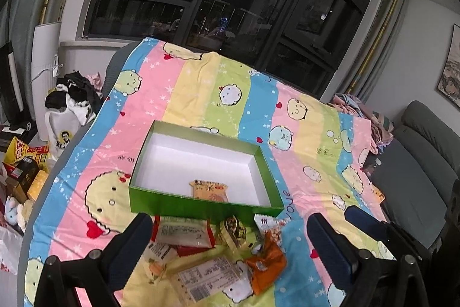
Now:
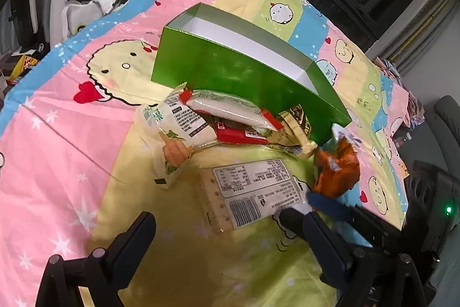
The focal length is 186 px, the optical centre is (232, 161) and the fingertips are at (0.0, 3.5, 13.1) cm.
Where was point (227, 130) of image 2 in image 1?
[183, 248]
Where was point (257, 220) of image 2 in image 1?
[208, 297]
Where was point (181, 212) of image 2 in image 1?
[165, 297]
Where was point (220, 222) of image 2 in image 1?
[186, 300]
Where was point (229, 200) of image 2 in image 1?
[190, 289]
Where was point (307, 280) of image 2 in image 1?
out of view
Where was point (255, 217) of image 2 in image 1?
[206, 295]
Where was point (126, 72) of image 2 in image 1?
[114, 208]
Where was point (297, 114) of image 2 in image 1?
[230, 225]
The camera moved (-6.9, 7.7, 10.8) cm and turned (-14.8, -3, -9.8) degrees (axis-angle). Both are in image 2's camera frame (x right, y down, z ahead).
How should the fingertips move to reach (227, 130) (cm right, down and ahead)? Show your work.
Same point in image 1: (183, 248)
Lens distortion: too large to triangulate
Depth by eye ≈ 16.8 cm
Right of the camera = (x - centre x) · depth / focal length = (227 - 232) · 16.8 / 186 = -0.5 cm
Down from the camera = (y - centre y) · depth / focal length = (130 - 161) · 16.8 / 186 = -2.8 cm
From the fingertips = (right, down, depth) - fingertips = (-0.5, -2.8, 16.8) - (0.0, 3.5, 13.1) = (-0.5, -6.3, 3.7) cm
Between the fingers? no
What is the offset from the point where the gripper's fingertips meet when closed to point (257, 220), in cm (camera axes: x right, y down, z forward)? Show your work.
Same point in image 1: (208, 297)
Lens distortion: too large to triangulate
Depth by eye ≈ 14.3 cm
Right of the camera ≈ 2.0 cm
Down from the camera ≈ 4.7 cm
From the fingertips = (right, down, depth) - fingertips = (2.0, 4.7, 14.3) - (0.0, 3.5, 13.1) = (2.0, 1.2, 1.2) cm
Between the fingers? maybe
